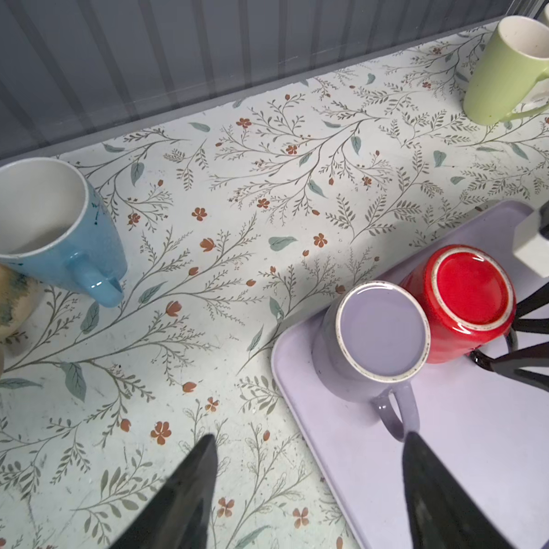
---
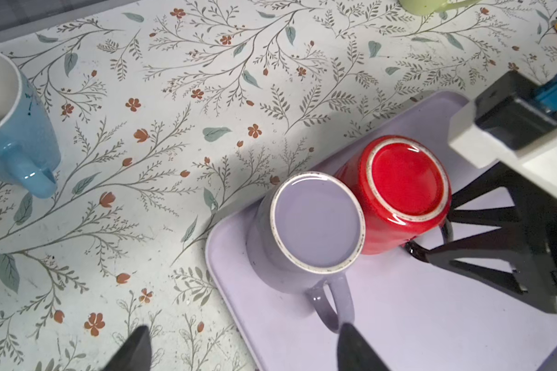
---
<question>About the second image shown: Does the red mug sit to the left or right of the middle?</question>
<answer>right</answer>
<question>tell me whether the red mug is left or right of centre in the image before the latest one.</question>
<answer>right</answer>
